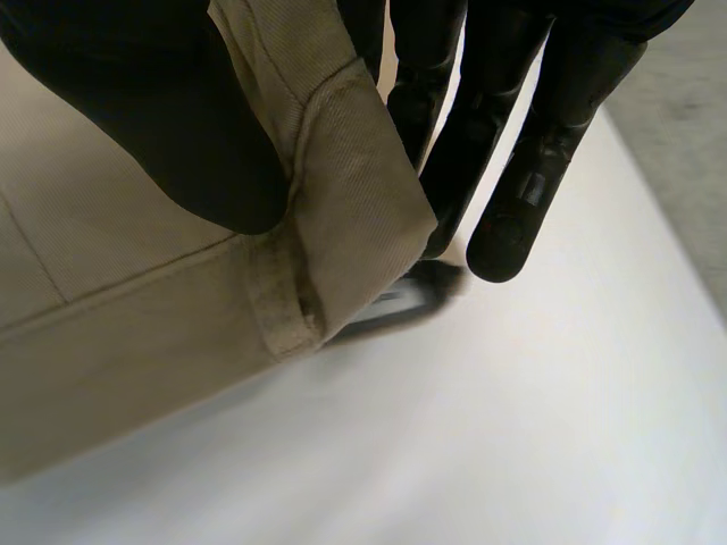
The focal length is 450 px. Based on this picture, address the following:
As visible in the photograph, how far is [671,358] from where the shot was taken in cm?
45.7

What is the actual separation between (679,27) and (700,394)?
1.341 ft

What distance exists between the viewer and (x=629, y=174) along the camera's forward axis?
55.3 cm

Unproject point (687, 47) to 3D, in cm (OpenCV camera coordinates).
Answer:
(37.3, -25.2, 50.3)

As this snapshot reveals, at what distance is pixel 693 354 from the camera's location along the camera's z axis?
19.11 inches

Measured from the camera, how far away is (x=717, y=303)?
0.55 metres

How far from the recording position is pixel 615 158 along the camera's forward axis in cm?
54.9

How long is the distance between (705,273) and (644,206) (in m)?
0.11

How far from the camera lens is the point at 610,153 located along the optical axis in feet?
1.80

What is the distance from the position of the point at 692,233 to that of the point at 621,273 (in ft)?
0.55

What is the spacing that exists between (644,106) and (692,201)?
0.428 feet

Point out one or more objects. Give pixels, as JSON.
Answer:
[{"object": "shorts", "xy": [340, 226]}]

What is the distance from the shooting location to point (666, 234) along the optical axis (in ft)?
1.78

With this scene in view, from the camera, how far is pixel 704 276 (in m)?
0.55

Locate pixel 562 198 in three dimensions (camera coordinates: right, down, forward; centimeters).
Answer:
(21.3, -7.4, 46.7)
